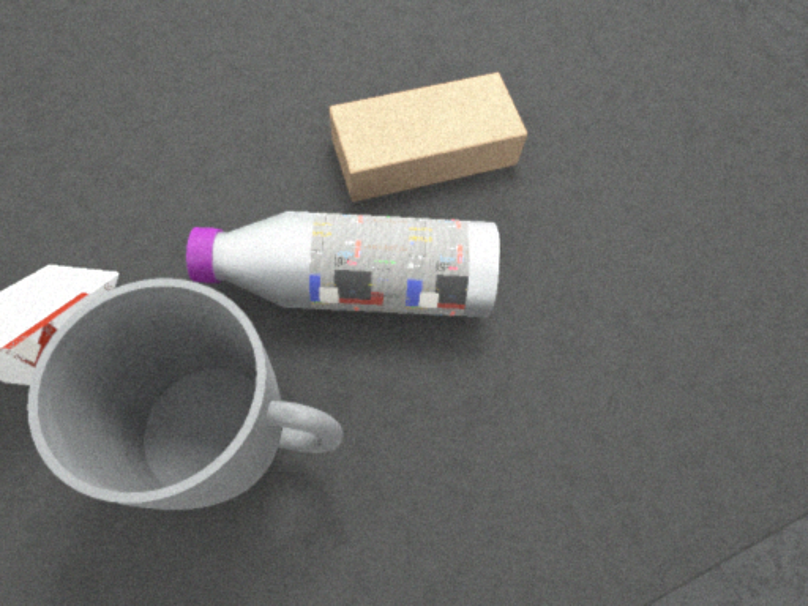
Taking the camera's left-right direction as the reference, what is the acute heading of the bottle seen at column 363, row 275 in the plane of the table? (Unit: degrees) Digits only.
2
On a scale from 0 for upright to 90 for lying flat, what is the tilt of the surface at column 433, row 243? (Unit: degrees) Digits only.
89
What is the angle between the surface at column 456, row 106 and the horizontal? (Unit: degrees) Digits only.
0
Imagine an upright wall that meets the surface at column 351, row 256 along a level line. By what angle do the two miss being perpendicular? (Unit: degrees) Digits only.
20
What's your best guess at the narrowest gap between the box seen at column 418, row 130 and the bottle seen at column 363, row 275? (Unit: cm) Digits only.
3
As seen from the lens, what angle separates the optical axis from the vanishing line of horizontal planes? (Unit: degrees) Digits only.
67
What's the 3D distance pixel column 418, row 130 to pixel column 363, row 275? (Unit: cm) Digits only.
11
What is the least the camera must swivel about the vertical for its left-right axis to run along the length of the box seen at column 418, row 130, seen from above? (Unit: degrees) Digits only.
17
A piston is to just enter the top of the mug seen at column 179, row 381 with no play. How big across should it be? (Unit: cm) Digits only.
8
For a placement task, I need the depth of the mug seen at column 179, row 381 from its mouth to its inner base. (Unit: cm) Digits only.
9
